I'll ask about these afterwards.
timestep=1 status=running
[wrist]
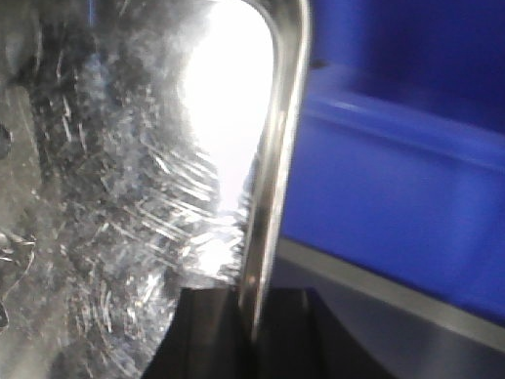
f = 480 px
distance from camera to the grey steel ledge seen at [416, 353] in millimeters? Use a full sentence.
In camera coordinates, the grey steel ledge seen at [416, 353] has a depth of 373 mm.
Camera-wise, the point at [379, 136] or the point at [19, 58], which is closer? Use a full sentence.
In the comparison between the point at [379, 136] and the point at [19, 58], the closer to the camera is the point at [19, 58].
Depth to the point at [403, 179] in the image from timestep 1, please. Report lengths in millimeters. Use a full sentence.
Seen from the camera, the point at [403, 179] in the image from timestep 1 lies at a depth of 340 mm.
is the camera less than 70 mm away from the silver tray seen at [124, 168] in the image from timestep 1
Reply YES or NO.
NO
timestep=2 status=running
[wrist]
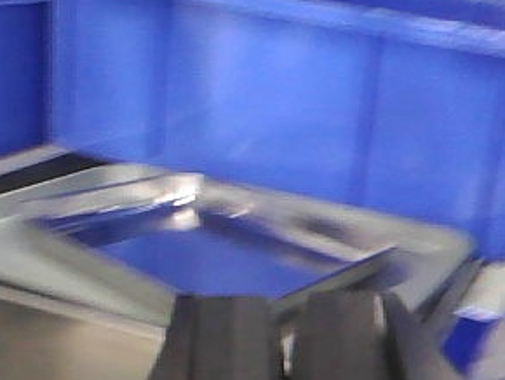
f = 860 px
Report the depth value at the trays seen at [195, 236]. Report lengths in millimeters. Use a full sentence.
The camera is separated from the trays seen at [195, 236] by 659 mm.
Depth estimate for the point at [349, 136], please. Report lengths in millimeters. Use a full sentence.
Measured from the camera, the point at [349, 136] is 684 mm away.
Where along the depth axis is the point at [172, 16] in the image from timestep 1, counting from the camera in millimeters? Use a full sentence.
The range from the camera to the point at [172, 16] in the image from timestep 1 is 149 mm.
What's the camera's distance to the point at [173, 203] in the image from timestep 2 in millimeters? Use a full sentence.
In camera coordinates, the point at [173, 203] in the image from timestep 2 has a depth of 722 mm.
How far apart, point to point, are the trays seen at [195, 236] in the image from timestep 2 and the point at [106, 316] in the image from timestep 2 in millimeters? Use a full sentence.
A string stretched from the trays seen at [195, 236] in the image from timestep 2 to the point at [106, 316] in the image from timestep 2 would measure 179 mm.
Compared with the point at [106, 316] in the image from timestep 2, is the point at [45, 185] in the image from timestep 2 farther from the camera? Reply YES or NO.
YES
